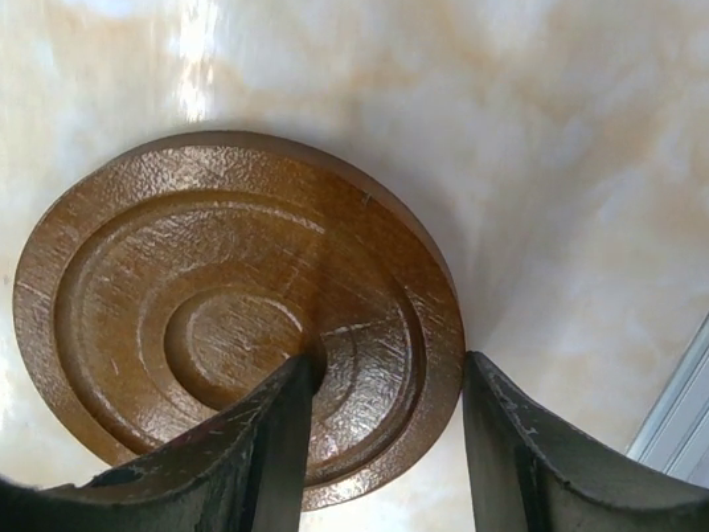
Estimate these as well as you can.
Is pixel (132, 406) in front of pixel (322, 125), as seen from the camera? No.
Is it more than 90 mm from the camera to pixel (515, 177)? Yes.
Distance from camera: which is greater, pixel (162, 290) or pixel (336, 515)? The more distant is pixel (336, 515).
What is the depth value of pixel (300, 191)? About 126 mm from the camera.
